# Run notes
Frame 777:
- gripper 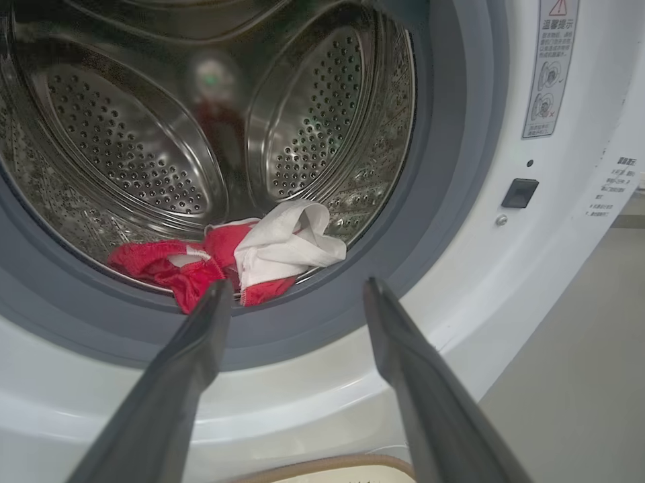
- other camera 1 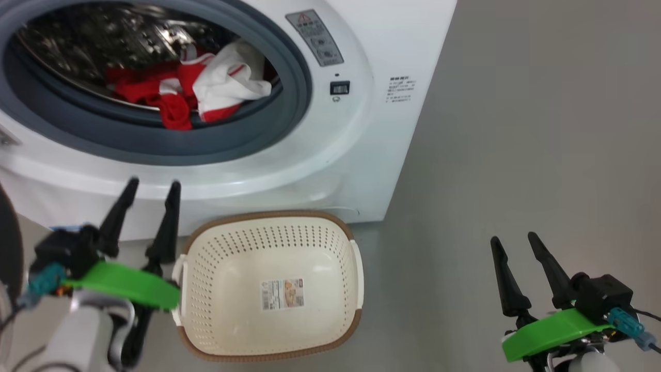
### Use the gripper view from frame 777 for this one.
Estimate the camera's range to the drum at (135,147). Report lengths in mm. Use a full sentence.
In camera coordinates, the drum at (135,147) has a depth of 487 mm.

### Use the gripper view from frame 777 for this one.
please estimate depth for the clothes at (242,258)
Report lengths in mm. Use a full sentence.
Along the camera's viewing axis, the clothes at (242,258) are 309 mm out.

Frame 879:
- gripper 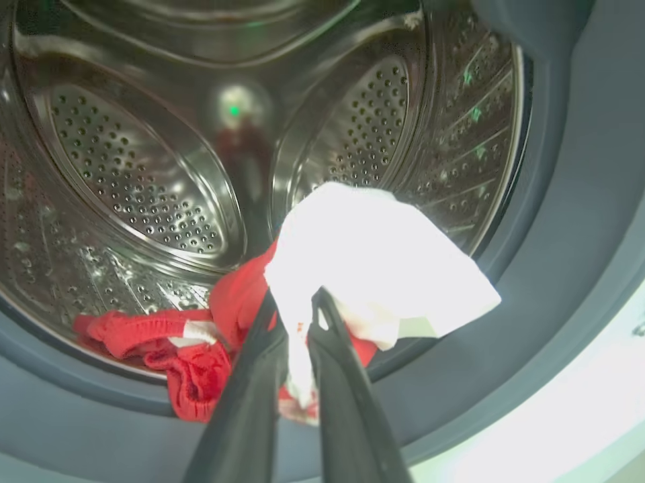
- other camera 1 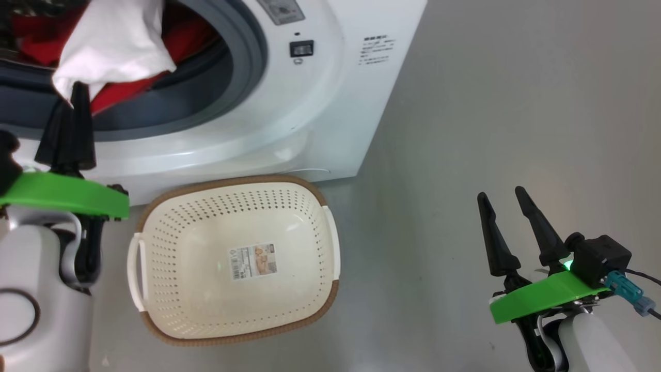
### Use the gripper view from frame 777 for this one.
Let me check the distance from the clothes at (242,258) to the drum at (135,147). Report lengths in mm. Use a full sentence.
The Euclidean distance from the clothes at (242,258) to the drum at (135,147) measures 322 mm.

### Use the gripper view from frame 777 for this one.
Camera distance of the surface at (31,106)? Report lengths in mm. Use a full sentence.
The picture puts the surface at (31,106) at a depth of 409 mm.

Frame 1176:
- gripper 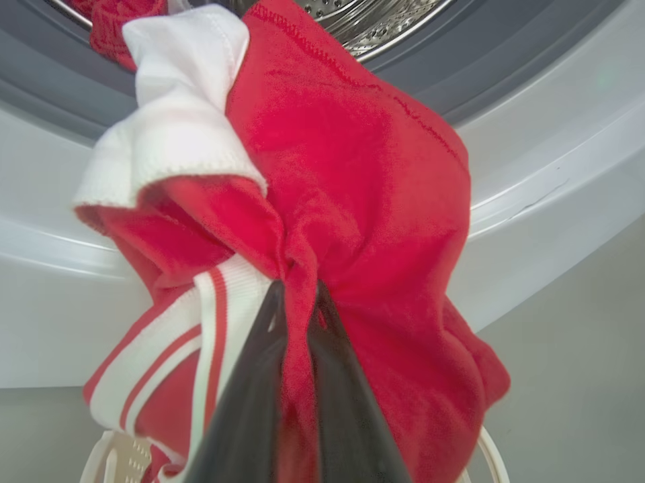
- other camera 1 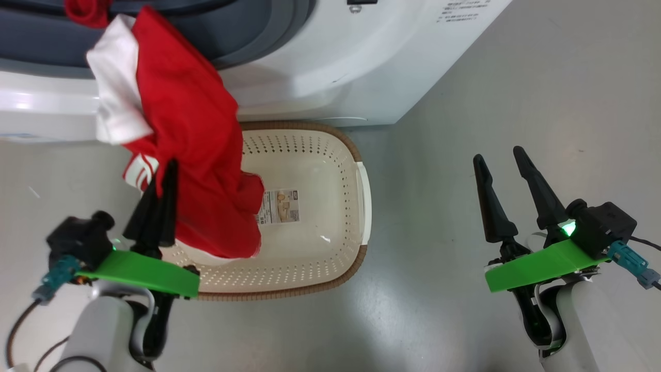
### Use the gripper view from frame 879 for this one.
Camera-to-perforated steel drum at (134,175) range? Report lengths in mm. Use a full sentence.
The distance from the camera to the perforated steel drum at (134,175) is 418 mm.

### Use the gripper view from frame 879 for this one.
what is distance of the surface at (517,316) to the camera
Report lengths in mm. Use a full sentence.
The surface at (517,316) lies at roughly 176 mm from the camera.

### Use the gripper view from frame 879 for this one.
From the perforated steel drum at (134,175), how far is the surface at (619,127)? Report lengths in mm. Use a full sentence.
Between the perforated steel drum at (134,175) and the surface at (619,127), the distance is 466 mm.

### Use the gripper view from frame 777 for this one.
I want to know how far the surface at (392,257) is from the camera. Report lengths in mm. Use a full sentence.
The distance between the lens and the surface at (392,257) is 272 mm.

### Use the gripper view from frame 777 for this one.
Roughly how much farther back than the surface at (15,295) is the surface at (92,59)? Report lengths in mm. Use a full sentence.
Measured from the camera, the surface at (92,59) sits behind the surface at (15,295) by 240 mm.

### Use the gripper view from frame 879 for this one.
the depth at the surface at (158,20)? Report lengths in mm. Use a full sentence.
The estimated depth of the surface at (158,20) from the camera is 334 mm.

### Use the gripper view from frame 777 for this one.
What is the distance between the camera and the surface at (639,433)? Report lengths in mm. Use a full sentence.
In camera coordinates, the surface at (639,433) has a depth of 655 mm.

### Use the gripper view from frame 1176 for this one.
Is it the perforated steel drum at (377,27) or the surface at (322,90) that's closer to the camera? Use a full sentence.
Looking at the perforated steel drum at (377,27) and the surface at (322,90), what sits nearer the lens is the surface at (322,90).

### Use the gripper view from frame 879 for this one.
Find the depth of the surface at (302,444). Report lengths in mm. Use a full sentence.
The depth at the surface at (302,444) is 201 mm.

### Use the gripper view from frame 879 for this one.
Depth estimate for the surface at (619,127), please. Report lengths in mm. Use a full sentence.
In camera coordinates, the surface at (619,127) has a depth of 125 mm.

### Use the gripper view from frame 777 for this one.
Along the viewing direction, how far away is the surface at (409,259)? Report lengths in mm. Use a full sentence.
The depth at the surface at (409,259) is 259 mm.

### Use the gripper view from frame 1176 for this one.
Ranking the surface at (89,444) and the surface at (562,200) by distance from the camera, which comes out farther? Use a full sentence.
Of the surface at (89,444) and the surface at (562,200), the camera is farther from the surface at (89,444).

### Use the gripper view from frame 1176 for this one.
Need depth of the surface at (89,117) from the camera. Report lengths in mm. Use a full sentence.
By my estimate, the surface at (89,117) is 132 mm from the camera.

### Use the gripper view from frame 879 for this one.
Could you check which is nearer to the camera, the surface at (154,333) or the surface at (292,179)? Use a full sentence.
Of the surface at (154,333) and the surface at (292,179), the camera is closer to the surface at (154,333).

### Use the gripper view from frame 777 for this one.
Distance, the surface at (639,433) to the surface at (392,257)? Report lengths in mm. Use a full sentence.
In the real scene, the surface at (639,433) and the surface at (392,257) are separated by 801 mm, point to point.

